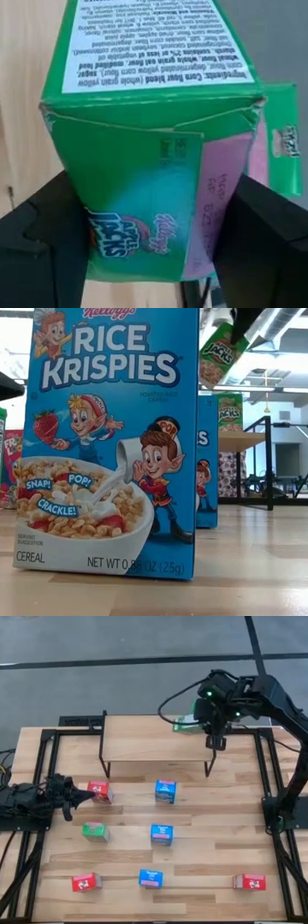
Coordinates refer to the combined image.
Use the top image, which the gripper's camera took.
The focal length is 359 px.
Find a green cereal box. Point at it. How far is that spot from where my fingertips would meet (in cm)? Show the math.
Where the fingertips would meet: pixel (145, 172), depth ≈ 10.9 cm
Green cereal box: pixel (150, 76), depth ≈ 6.7 cm
Ahead = object depth − fingertip depth = 6.7 − 10.9 = -4.2 cm
Right of the fingertips ≈ -0.3 cm
Down from the fingertips ≈ -2.5 cm
Straight-line distance = √(ahead² + right² + down²) = √((-4.2)² + (-0.3)² + (-2.5)²) = 4.9 cm
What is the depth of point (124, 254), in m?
0.092
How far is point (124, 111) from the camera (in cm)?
6.4
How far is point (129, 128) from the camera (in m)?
0.066
